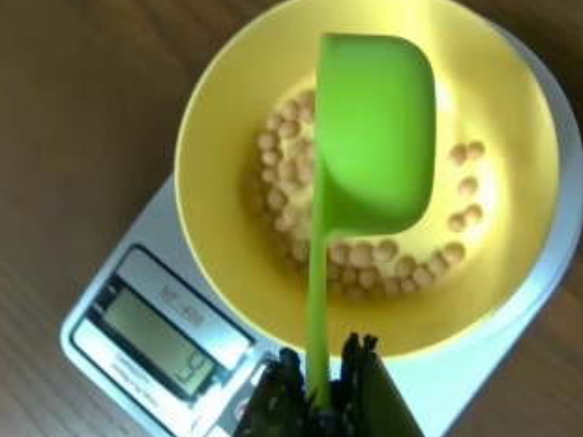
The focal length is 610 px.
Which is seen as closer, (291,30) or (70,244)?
(291,30)

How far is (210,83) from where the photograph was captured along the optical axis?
20.1 centimetres

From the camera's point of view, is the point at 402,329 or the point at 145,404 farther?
the point at 145,404

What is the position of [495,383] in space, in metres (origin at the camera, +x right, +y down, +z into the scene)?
(0.086, 0.069, 0.255)

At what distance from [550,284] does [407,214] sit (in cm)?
12.6

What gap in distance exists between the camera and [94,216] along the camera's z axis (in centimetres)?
29.0

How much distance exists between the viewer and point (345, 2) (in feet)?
0.65

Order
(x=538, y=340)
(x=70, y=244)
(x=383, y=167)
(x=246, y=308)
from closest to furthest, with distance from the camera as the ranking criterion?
(x=383, y=167) < (x=246, y=308) < (x=538, y=340) < (x=70, y=244)

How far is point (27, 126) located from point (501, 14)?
0.759 ft

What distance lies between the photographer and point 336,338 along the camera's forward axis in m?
0.20

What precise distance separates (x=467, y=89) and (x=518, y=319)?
9.0 cm

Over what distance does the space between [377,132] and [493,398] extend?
7.10 inches

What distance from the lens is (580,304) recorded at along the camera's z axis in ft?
0.83

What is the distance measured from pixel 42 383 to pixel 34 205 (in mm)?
83

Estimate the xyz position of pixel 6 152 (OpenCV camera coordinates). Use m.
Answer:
(-0.140, -0.033, 0.300)

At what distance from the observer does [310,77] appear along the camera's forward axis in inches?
9.02

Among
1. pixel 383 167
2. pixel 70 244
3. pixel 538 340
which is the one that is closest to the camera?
pixel 383 167

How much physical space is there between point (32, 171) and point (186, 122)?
0.14 m

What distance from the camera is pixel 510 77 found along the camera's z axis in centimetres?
18.7

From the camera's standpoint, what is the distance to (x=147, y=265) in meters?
0.26

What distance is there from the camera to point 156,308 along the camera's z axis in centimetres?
26.2

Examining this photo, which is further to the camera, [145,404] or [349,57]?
[145,404]

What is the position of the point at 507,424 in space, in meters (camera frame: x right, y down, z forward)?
(0.090, 0.085, 0.253)
